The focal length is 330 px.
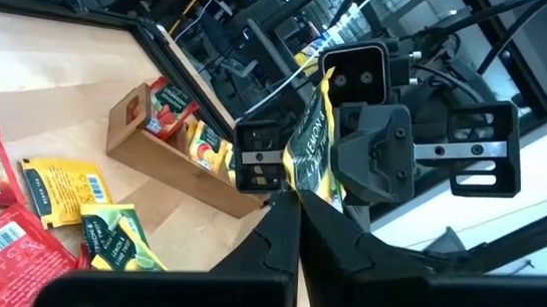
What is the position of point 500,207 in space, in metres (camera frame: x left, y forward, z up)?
(-1.668, 2.453, -0.396)

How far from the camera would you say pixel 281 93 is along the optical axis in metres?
0.985

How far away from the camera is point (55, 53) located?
37.0 centimetres

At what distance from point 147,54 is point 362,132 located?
20.19 inches

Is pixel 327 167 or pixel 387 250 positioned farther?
pixel 327 167

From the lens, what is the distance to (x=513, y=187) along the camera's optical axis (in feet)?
0.633

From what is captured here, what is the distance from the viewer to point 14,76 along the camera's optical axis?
300mm

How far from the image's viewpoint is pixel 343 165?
0.508 feet

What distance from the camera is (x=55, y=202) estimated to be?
0.258 meters

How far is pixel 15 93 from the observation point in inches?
11.42

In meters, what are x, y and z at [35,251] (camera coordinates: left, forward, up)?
(0.170, 0.224, -0.070)

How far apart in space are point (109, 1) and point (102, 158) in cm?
217.1

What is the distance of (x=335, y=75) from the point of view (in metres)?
0.242

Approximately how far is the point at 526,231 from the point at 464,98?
471mm

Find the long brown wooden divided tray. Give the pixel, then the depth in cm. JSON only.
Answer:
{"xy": [171, 161], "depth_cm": 38.5}

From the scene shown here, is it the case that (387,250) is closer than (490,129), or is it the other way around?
(387,250)

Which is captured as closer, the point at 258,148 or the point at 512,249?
the point at 258,148

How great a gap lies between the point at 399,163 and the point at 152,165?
0.933 feet
